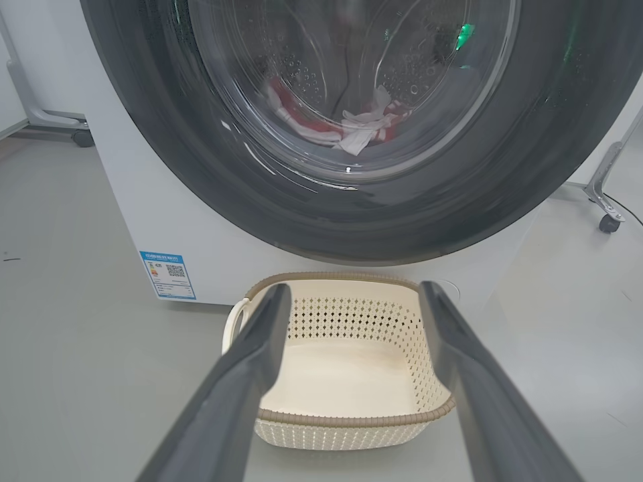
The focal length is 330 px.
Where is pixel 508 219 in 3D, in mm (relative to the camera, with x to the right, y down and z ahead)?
(196, -22, 328)

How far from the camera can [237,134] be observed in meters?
0.37

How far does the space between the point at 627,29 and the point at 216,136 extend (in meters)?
0.37

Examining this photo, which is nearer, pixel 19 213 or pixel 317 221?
pixel 317 221

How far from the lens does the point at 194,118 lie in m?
0.35

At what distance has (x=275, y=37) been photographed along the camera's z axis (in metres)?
0.37

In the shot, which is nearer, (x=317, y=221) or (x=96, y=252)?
(x=317, y=221)

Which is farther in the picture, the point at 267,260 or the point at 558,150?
the point at 267,260

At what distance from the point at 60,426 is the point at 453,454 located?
1.602 feet

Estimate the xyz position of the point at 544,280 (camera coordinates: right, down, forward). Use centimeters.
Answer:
(50.5, 8.8, 69.1)

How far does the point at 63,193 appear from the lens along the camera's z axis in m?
0.69

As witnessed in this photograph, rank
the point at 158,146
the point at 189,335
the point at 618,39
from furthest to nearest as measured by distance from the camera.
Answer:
1. the point at 189,335
2. the point at 158,146
3. the point at 618,39

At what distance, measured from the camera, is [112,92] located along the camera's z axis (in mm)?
344

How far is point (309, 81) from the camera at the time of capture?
393 millimetres

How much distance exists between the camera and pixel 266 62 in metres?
0.38

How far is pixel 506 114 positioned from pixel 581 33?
0.278 ft

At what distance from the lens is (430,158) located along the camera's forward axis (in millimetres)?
366

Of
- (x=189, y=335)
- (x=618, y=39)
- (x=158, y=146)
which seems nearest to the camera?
(x=618, y=39)

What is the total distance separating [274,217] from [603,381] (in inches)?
24.22

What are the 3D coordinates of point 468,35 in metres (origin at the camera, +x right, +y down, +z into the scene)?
(0.149, -0.209, 0.324)

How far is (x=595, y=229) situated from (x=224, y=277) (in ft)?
3.21

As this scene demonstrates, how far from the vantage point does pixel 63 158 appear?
0.79 metres

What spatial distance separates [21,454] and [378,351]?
434mm
